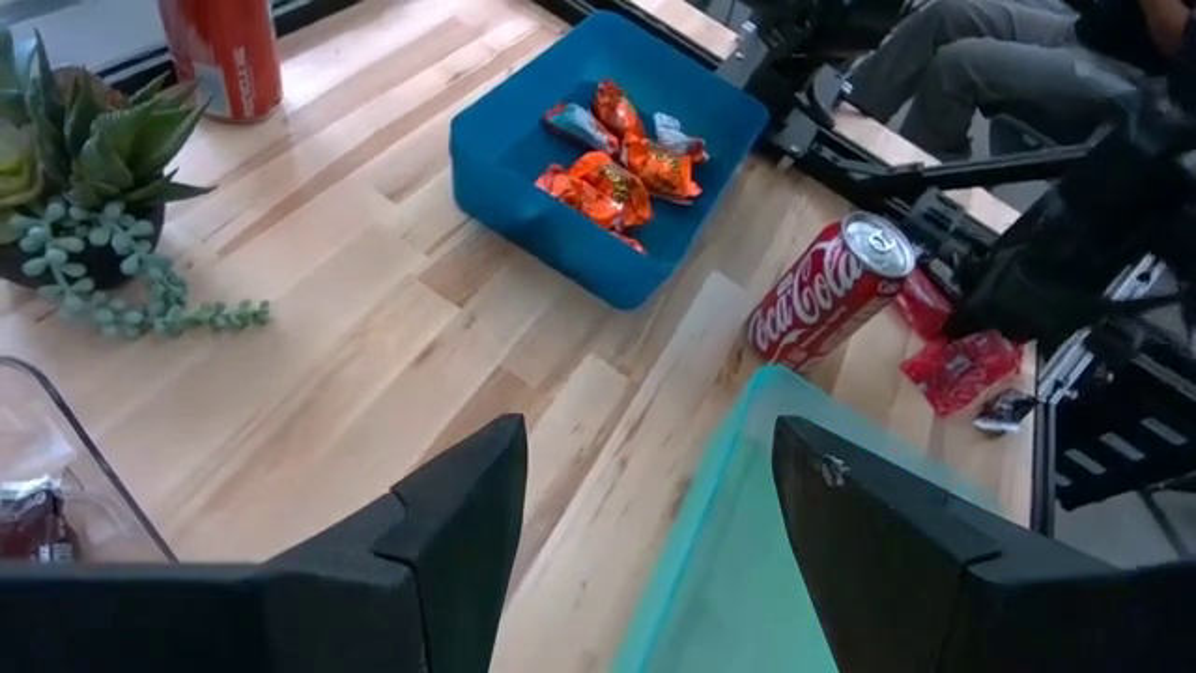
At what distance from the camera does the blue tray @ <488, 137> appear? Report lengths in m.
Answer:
0.476 metres from the camera.
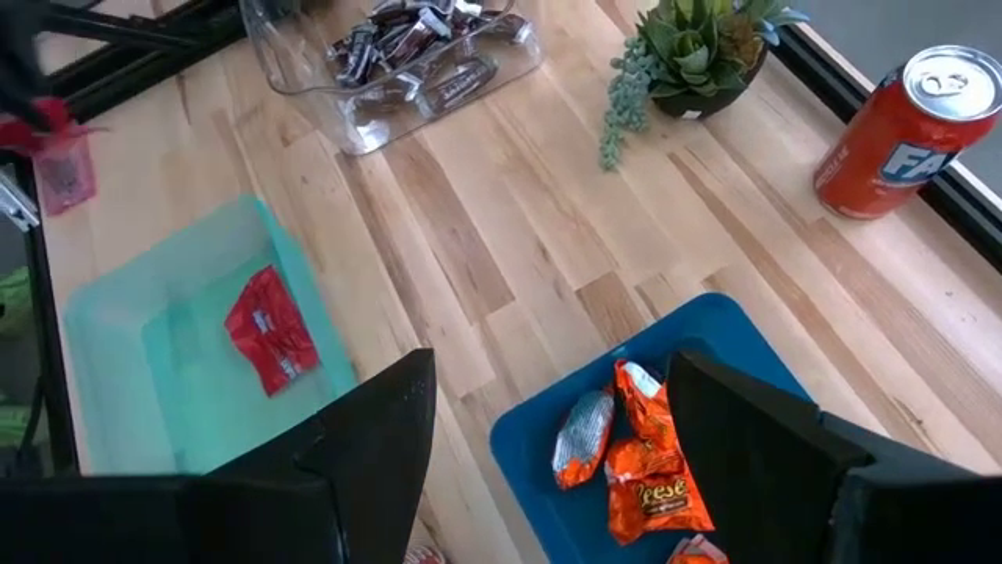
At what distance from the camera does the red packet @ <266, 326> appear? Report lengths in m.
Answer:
0.443 metres from the camera.
